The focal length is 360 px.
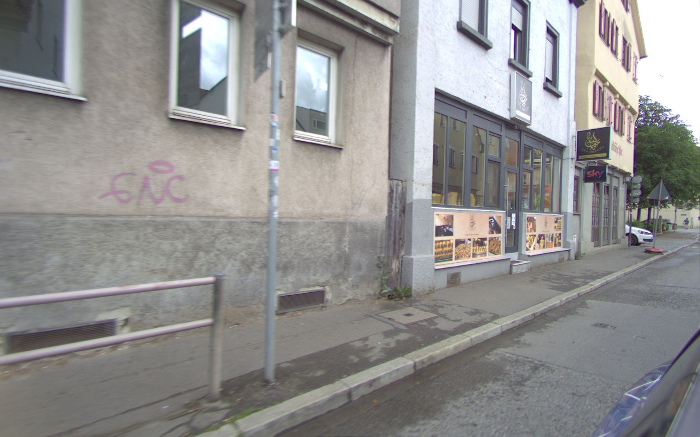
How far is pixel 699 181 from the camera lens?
32.6 m

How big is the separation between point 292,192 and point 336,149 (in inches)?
37.6

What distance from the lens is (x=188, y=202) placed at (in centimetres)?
392

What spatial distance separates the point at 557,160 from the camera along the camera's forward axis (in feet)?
39.3

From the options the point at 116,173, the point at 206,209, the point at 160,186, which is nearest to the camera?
the point at 116,173

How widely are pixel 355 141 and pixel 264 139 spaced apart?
151 cm

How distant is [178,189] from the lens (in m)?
3.87

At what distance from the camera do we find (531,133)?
993 centimetres

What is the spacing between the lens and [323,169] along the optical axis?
5099mm

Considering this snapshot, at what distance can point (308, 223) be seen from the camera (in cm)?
493

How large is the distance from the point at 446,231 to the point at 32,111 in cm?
622

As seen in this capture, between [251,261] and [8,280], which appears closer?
[8,280]

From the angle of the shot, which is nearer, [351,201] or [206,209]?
[206,209]

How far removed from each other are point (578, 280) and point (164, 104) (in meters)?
8.66

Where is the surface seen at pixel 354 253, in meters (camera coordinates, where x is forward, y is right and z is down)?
(5.46, 0.14, 0.57)

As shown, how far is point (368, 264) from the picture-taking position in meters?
5.63

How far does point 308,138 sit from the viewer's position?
513 centimetres

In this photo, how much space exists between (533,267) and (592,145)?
15.8 ft

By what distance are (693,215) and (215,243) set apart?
73627 millimetres

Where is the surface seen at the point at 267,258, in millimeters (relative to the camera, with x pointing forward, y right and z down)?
(4537, -972, 536)

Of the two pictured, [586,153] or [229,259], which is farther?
[586,153]

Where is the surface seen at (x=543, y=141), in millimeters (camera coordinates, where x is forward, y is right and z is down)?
(10557, 5774, -2035)

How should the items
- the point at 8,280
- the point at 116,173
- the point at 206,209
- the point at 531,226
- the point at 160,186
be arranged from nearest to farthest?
the point at 8,280, the point at 116,173, the point at 160,186, the point at 206,209, the point at 531,226
